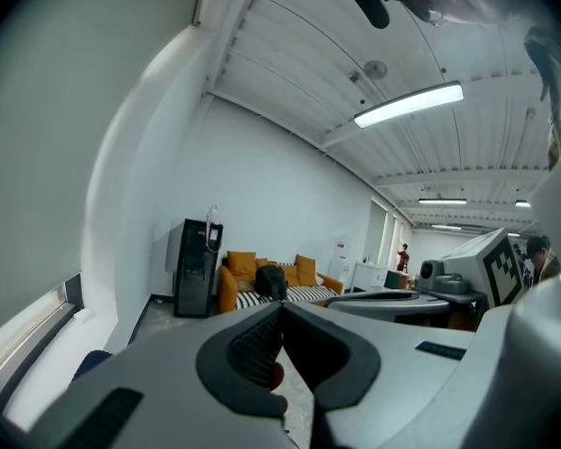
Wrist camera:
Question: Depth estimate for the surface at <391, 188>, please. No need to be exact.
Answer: 3.4 m or so.

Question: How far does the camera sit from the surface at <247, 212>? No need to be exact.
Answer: The camera is 1.9 m from the surface at <247, 212>.

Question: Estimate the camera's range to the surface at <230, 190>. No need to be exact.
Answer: Maybe 1.8 m.

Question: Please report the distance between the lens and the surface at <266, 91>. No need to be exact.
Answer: 1.6 m, roughly.

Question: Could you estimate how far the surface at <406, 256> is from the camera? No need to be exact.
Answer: Looks like 4.6 m.

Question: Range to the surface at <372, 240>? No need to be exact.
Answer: The camera is 3.8 m from the surface at <372, 240>.

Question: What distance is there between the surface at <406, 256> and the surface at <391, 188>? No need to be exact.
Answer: Best guess: 3.0 m.

